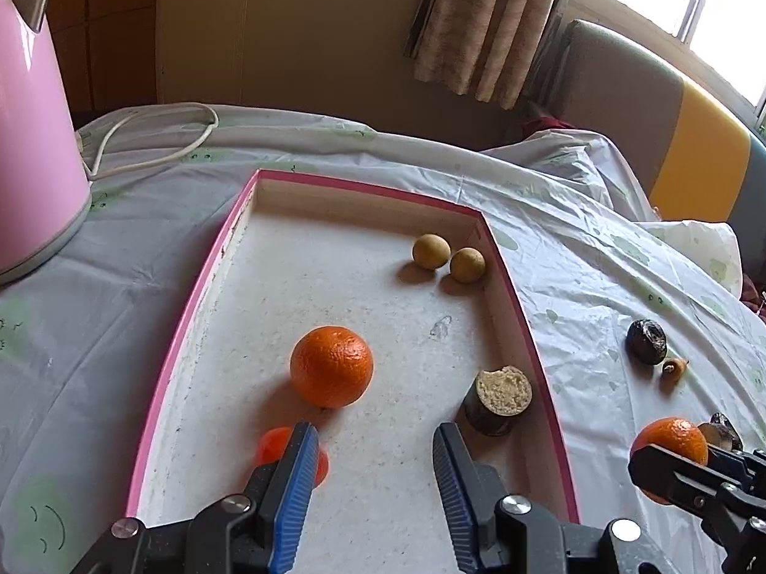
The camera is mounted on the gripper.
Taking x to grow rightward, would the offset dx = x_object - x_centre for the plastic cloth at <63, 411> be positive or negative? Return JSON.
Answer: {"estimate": "negative"}
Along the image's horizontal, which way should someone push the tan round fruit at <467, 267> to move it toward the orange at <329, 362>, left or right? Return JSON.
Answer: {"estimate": "left"}
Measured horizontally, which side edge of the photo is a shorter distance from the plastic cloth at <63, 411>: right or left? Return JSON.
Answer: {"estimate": "left"}
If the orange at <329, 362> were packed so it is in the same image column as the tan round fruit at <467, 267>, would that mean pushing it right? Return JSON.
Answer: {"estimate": "yes"}
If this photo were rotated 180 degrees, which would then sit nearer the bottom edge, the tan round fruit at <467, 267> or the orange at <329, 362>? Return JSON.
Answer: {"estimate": "the tan round fruit"}
